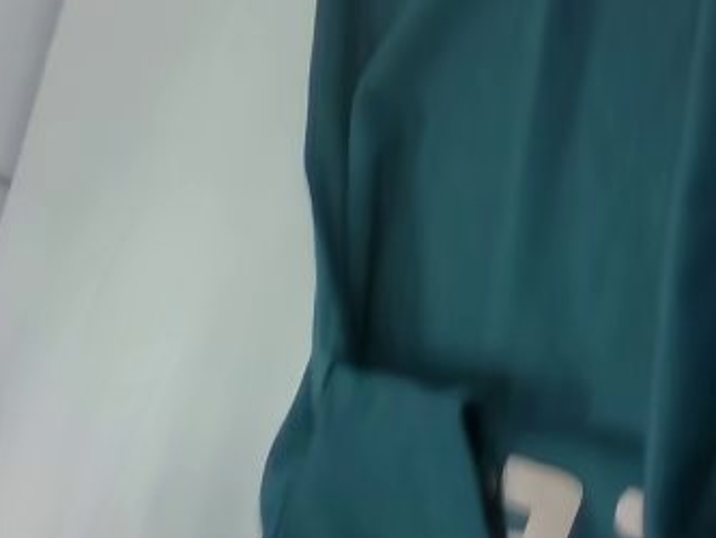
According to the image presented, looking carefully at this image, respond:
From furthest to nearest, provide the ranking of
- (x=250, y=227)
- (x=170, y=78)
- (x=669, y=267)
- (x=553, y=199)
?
(x=170, y=78)
(x=250, y=227)
(x=553, y=199)
(x=669, y=267)

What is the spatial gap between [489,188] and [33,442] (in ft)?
1.241

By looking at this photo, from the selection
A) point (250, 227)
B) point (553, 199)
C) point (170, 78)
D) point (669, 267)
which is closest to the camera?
point (669, 267)

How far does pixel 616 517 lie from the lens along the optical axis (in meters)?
0.352

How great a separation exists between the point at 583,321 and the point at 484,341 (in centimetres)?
4.4

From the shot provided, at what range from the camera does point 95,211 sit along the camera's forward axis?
75.1 cm

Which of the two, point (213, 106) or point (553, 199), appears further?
point (213, 106)

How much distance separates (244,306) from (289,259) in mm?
36

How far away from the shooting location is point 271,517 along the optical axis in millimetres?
482

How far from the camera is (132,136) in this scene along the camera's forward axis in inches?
28.92

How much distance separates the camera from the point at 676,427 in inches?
13.08

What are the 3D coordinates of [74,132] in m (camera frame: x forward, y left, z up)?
(0.815, 0.178, 0.085)

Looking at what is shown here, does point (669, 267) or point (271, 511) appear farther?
point (271, 511)

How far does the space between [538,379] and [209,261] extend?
0.247 metres

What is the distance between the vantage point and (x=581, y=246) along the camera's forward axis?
40.7cm

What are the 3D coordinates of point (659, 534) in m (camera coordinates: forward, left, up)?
(0.323, -0.074, -0.066)

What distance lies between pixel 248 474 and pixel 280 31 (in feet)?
0.705

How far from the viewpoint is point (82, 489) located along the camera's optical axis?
0.658 metres

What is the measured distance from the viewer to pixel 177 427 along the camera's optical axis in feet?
1.946

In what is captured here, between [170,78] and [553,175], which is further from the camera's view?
[170,78]

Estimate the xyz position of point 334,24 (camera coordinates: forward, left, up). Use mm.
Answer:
(545, 10, 102)

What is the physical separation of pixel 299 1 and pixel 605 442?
0.310 meters

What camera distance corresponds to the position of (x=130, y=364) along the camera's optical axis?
654 millimetres
